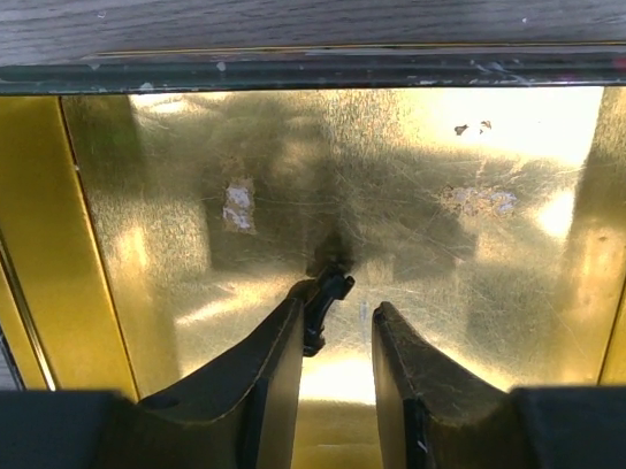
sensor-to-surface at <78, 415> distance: 3.3 cm
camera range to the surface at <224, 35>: 13.8 cm
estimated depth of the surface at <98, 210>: 15.9 cm
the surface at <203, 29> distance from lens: 13.8 cm
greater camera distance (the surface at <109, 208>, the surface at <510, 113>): the surface at <109, 208>
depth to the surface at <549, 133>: 13.6 cm
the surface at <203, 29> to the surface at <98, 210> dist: 6.4 cm
